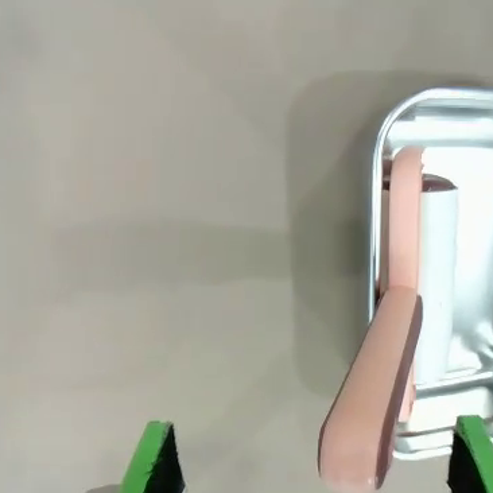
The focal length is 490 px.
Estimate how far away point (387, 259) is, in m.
0.210
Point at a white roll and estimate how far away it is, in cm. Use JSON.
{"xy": [438, 220], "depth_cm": 21.5}
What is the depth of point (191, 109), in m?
0.224
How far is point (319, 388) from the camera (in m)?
0.291
